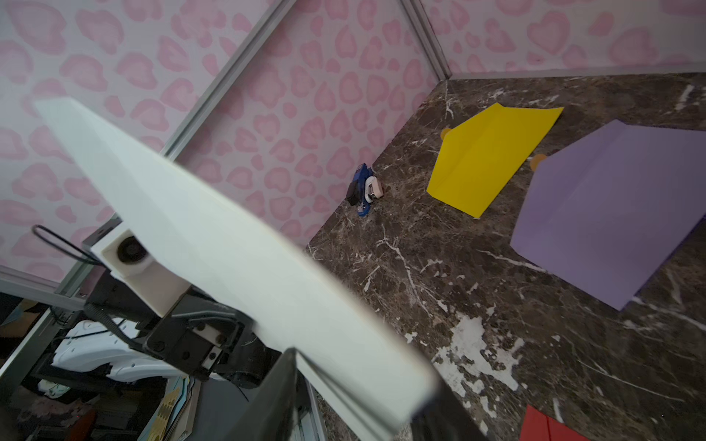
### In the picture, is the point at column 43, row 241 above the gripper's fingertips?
Yes.

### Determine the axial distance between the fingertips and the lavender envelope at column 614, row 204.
Looks like 222 millimeters.

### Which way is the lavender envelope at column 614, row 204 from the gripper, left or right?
Right for the lavender envelope at column 614, row 204.

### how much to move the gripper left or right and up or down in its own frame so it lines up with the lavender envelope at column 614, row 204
Move 324 millimeters right and 31 millimeters down.

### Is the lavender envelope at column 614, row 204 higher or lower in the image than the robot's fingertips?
The lavender envelope at column 614, row 204 is higher in the image.

